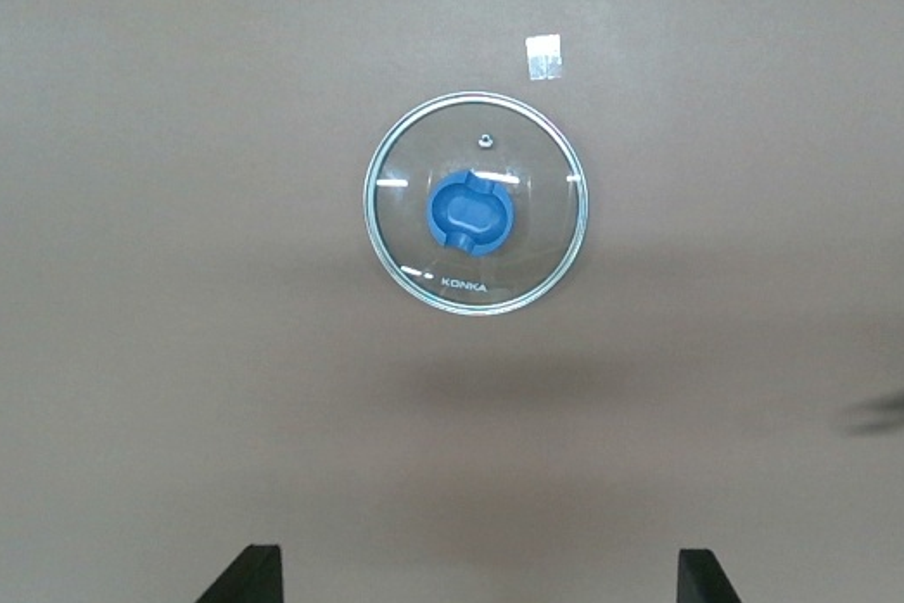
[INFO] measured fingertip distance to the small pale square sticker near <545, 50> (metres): 0.408
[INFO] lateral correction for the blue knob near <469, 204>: left
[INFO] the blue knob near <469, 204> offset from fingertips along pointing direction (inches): 12.5
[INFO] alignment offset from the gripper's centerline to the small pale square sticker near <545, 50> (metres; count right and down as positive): [0.024, -0.220]
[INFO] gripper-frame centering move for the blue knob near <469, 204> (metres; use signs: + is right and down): [-0.030, -0.107]
